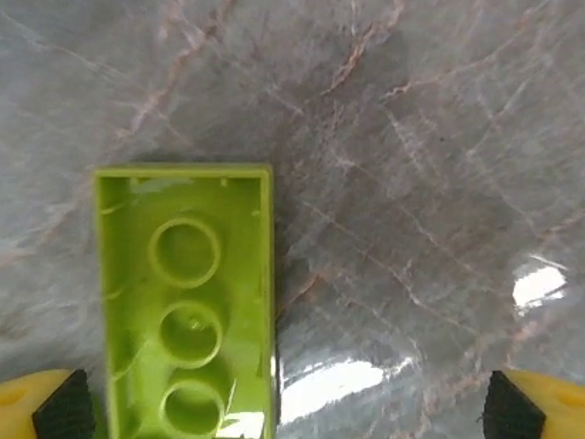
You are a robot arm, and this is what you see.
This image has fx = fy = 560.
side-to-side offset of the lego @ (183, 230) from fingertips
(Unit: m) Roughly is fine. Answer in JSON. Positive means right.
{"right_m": -0.02}
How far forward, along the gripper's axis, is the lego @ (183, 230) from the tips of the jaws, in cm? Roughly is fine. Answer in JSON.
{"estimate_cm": 2}
